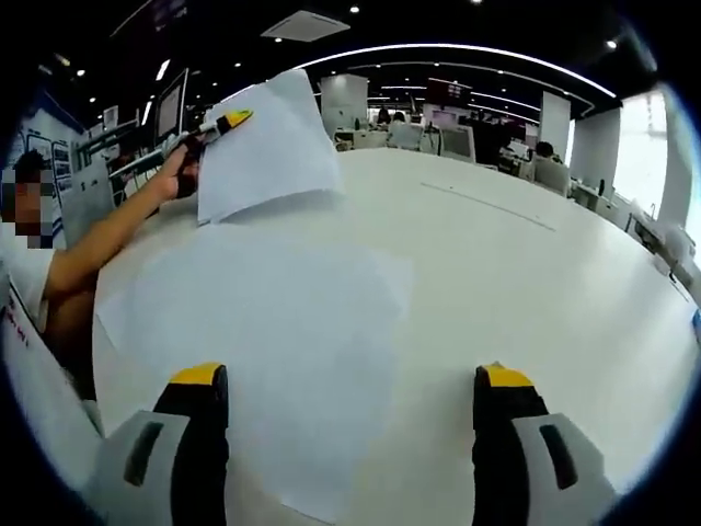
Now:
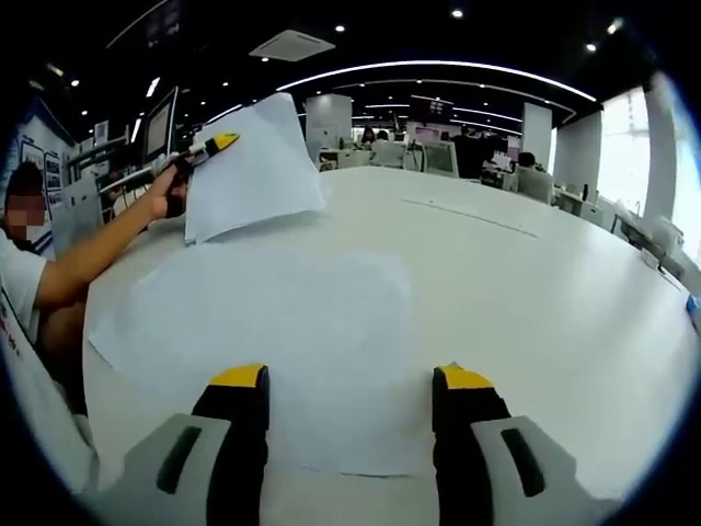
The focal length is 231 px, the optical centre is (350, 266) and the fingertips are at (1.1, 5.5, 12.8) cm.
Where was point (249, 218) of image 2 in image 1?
[262, 199]
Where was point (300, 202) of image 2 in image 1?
[316, 181]
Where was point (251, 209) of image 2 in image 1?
[264, 188]
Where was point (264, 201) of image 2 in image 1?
[277, 179]
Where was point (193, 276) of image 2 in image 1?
[204, 260]
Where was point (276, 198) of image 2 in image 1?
[290, 177]
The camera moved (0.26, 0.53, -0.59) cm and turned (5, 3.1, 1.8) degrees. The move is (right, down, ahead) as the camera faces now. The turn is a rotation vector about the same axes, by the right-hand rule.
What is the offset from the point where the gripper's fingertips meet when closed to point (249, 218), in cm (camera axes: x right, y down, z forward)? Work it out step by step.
In image 1: (262, 199)
Lens distortion: small
Corrected for the turn = (262, 199) rotated by (-5, -3.1, -1.8) degrees = (248, 222)
Shift in y = 222 − 218 = 4 px, too small to triangulate
Estimated depth ≈ 30.1 cm
Right of the camera ≈ -14.4 cm
Down from the camera ≈ -6.8 cm
From the fingertips = (right, down, depth) − fingertips = (-14.4, -6.8, 30.1) − (1.1, 5.5, 12.8) = (-15.5, -12.3, 17.3) cm
Between the fingers? no
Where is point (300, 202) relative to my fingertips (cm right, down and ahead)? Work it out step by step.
In image 1: (316, 181)
Lens distortion: small
Corrected for the turn = (316, 181) rotated by (-5, -3.1, -1.8) degrees = (302, 204)
Shift in x = 302 − 300 = 2 px, too small to triangulate
Estimated depth ≈ 31.8 cm
Right of the camera ≈ -7.2 cm
Down from the camera ≈ -9.2 cm
From the fingertips = (right, down, depth) − fingertips = (-7.2, -9.2, 31.8) − (1.1, 5.5, 12.8) = (-8.3, -14.7, 19.0) cm
Between the fingers? no
